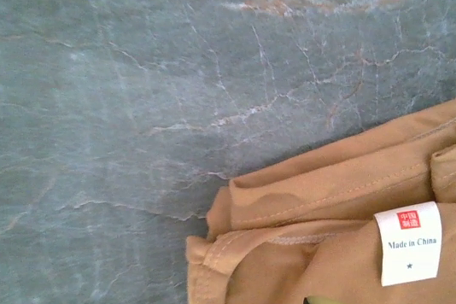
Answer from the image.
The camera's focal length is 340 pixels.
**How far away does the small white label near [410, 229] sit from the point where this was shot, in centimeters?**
13.8 centimeters

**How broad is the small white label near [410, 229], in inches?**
1.0 inches

